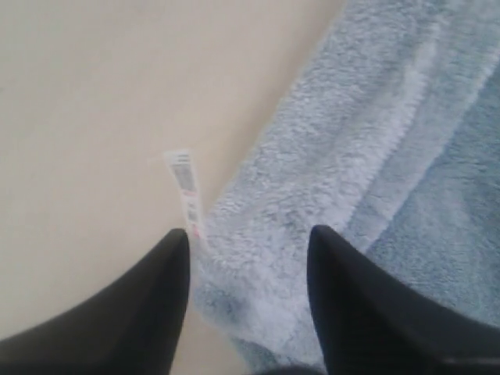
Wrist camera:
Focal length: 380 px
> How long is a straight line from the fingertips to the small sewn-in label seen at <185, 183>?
The straight-line distance between the gripper tips and the small sewn-in label seen at <185, 183> is 4.4 in.
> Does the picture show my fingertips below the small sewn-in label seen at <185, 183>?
Yes.
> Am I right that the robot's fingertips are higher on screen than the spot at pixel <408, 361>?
Yes.
